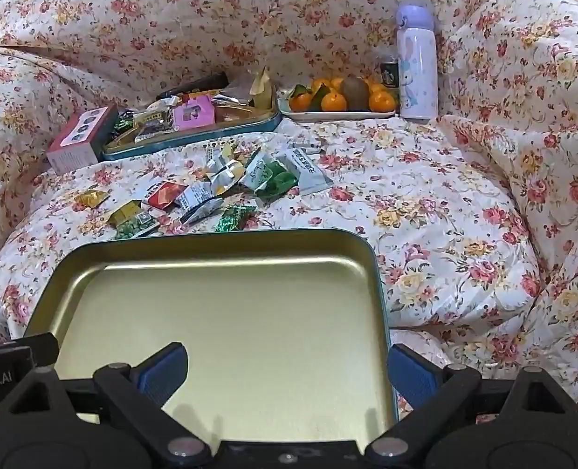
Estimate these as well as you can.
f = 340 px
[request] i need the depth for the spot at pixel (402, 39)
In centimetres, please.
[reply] About 46.8 cm from the camera.
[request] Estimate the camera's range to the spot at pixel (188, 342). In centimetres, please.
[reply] Approximately 26.6 cm.
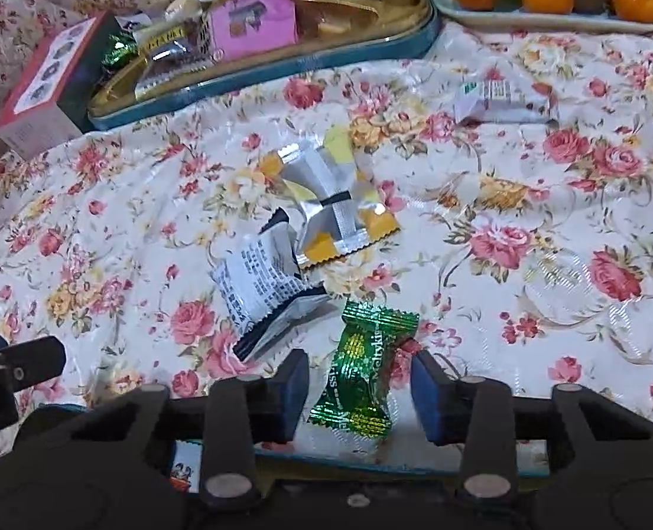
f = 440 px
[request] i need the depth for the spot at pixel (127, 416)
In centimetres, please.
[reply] About 7.8 cm from the camera.
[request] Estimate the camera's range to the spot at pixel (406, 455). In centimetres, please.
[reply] Approximately 16.3 cm.
